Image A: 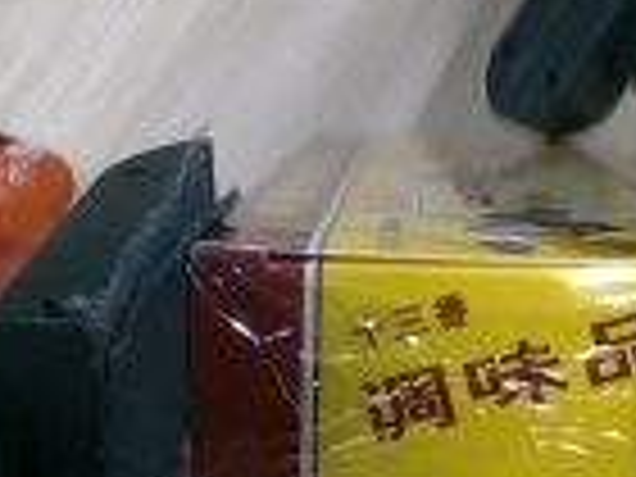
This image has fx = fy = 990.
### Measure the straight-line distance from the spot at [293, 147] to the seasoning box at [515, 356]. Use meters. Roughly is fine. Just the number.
0.16

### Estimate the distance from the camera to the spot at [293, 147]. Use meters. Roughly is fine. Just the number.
0.22

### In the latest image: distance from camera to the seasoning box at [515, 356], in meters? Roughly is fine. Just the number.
0.07

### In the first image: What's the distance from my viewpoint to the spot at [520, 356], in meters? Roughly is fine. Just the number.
0.07

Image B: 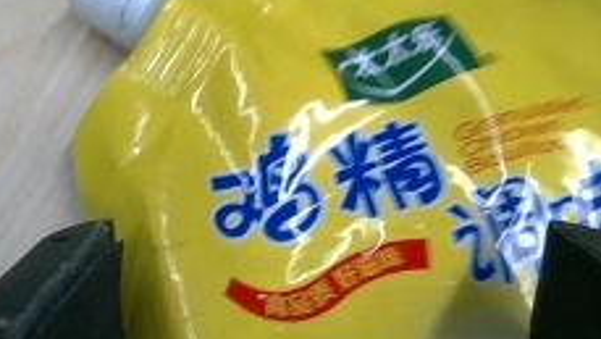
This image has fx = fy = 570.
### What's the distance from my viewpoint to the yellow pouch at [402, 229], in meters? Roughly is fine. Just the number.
0.11

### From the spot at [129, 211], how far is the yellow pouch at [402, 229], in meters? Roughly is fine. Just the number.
0.05

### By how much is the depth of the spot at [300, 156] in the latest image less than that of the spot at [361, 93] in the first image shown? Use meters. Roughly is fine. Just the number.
0.12

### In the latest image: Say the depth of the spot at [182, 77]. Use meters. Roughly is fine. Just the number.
0.12

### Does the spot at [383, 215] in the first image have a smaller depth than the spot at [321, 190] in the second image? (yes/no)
yes

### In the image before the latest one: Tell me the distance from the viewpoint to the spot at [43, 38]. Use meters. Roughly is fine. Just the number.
0.24

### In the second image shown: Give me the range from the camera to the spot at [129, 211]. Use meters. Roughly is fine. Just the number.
0.10

